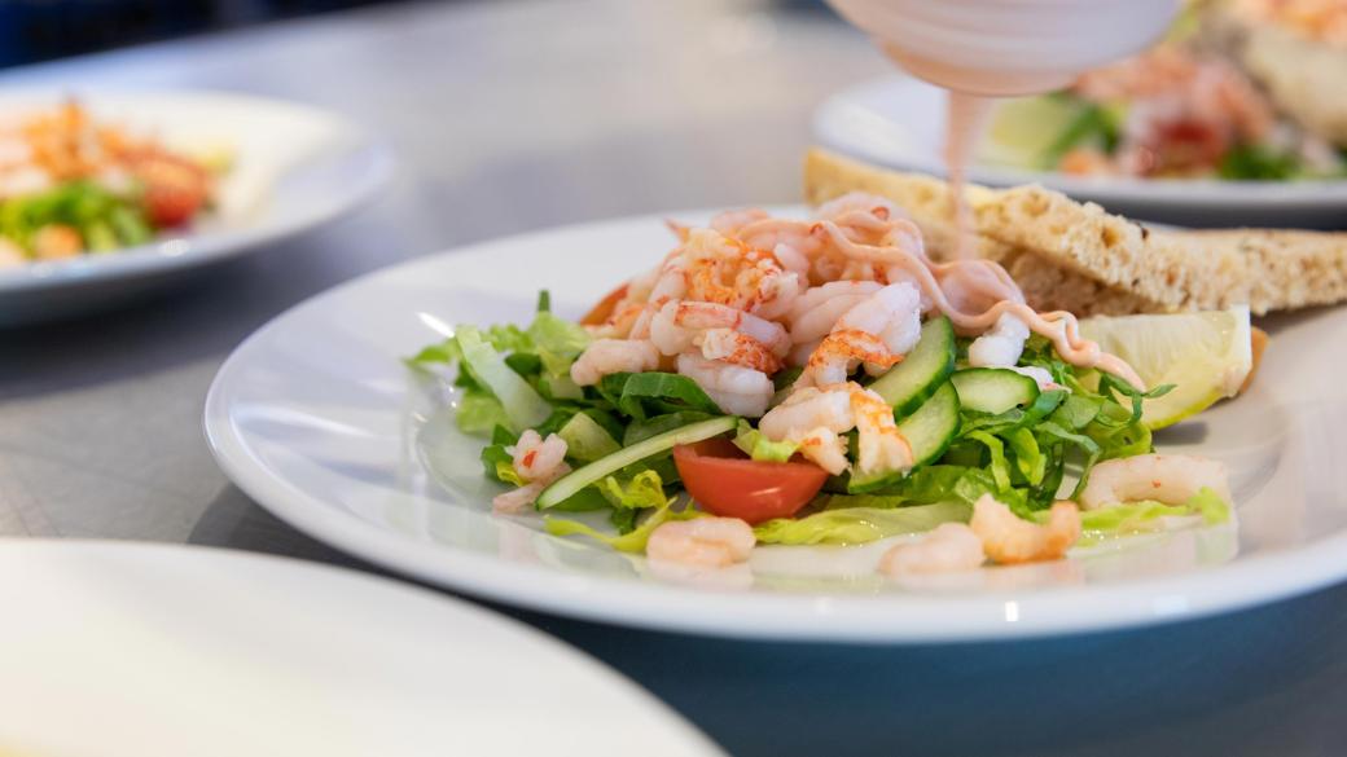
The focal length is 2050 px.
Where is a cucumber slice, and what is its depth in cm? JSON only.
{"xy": [632, 456], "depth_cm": 46.7}
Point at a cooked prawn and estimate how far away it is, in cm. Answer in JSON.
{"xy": [1153, 480], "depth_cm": 44.8}
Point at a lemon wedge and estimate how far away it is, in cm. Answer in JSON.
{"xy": [1180, 356], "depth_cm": 50.5}
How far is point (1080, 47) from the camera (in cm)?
49.1
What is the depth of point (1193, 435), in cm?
50.0
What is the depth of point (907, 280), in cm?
47.7
